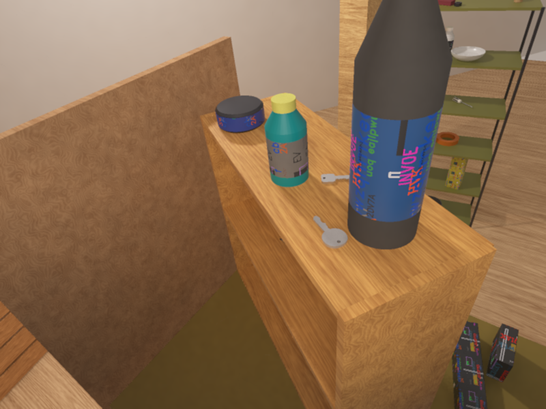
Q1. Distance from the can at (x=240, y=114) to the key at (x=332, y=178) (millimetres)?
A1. 208

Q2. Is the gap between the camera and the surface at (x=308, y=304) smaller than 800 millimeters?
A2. Yes.

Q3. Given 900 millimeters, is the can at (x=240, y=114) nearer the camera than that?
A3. Yes.

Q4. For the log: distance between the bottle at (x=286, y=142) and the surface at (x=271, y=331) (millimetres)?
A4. 517

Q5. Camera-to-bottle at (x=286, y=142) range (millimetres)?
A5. 445

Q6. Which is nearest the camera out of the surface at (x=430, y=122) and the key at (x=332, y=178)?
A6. surface at (x=430, y=122)

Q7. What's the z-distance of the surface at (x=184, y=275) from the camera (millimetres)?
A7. 880

